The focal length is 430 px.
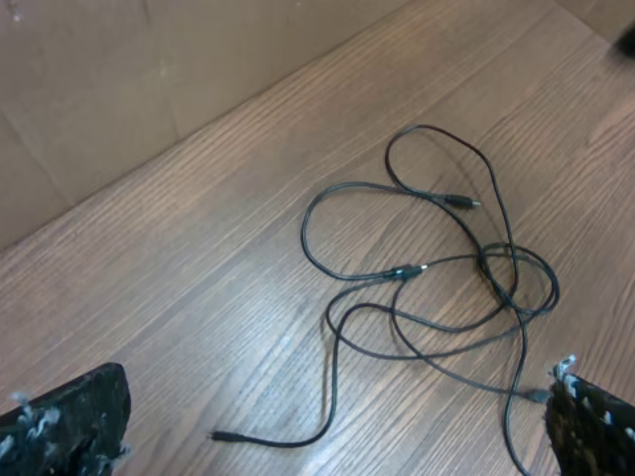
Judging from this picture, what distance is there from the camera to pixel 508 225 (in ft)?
1.867

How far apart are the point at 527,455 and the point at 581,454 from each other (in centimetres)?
45.3

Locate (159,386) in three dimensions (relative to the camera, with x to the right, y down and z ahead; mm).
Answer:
(-156, 148, 435)

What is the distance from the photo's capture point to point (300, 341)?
0.471 meters

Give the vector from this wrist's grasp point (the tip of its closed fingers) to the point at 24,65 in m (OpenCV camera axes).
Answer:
(-0.234, -0.169, 0.254)

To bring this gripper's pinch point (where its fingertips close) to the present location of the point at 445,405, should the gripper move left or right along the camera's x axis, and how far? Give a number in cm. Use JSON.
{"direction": "right", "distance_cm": 13.5}

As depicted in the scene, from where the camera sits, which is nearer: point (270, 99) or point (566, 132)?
point (270, 99)

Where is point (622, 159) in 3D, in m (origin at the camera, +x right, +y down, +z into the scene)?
(0.487, -0.126, 0.652)

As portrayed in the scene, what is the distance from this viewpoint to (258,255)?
1.658ft

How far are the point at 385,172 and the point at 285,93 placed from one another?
0.599 feet

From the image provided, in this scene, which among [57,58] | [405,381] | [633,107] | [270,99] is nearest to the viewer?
[57,58]

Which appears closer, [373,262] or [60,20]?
[60,20]

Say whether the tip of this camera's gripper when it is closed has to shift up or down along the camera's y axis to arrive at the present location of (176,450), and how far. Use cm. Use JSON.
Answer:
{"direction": "down", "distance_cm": 16.8}

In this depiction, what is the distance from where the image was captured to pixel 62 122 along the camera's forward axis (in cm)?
41.1

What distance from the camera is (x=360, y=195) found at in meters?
0.558

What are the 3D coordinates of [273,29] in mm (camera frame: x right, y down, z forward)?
(-54, -256, 530)

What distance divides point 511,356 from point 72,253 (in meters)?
0.510

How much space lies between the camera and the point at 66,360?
1.427ft

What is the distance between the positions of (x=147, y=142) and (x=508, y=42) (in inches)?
24.31

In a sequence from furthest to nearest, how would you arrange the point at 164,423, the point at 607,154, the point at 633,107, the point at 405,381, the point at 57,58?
1. the point at 633,107
2. the point at 607,154
3. the point at 405,381
4. the point at 164,423
5. the point at 57,58

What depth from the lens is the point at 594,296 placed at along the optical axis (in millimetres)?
541

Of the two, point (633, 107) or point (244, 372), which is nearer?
point (244, 372)

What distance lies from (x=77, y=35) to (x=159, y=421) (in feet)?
1.153

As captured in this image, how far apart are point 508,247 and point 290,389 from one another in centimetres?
33.3

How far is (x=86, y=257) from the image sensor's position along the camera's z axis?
0.479 meters

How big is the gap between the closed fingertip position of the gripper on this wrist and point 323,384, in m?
0.381

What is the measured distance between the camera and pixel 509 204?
58.5 centimetres
